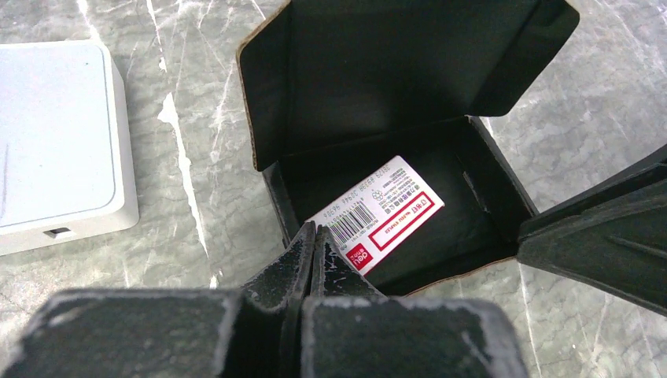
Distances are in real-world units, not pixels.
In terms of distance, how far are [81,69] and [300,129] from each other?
120mm

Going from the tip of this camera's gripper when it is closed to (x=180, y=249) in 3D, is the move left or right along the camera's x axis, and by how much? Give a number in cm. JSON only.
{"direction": "left", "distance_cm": 6.9}

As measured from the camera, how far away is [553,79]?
0.282 m

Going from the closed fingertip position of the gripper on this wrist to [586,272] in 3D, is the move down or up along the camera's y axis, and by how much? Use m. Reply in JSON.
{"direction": "down", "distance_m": 0.018}

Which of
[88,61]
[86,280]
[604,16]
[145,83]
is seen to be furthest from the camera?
[604,16]

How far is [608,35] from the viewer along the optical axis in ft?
1.084

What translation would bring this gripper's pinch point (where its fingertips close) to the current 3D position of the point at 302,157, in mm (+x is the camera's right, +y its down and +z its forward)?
(-9, -34, 23)

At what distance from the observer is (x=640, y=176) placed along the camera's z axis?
0.143 meters

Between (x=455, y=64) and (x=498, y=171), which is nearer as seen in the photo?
(x=455, y=64)

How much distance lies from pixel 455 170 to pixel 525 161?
0.062 meters

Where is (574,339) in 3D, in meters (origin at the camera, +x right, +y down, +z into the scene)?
(0.134, 0.082, 0.187)

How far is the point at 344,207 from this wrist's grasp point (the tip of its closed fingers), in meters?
0.028

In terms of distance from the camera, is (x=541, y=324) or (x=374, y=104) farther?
(x=541, y=324)

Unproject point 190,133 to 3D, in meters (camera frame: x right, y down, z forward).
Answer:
(-0.081, -0.033, 0.194)

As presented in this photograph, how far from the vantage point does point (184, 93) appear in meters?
0.205

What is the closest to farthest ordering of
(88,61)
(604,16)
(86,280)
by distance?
(86,280) → (88,61) → (604,16)

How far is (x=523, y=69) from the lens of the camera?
16.6 cm

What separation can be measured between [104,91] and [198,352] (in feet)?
0.606

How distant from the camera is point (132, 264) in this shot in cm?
15.9

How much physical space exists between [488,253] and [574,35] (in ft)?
0.862

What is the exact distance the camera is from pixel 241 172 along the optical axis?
0.190 meters

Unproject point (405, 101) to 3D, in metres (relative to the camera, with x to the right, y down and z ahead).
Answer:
(0.036, -0.044, 0.166)

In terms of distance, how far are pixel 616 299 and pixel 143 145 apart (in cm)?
29.0

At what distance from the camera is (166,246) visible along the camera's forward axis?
0.165 metres

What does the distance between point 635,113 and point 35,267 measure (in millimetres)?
424

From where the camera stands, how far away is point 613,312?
19.9 centimetres

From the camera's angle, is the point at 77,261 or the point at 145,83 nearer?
the point at 77,261
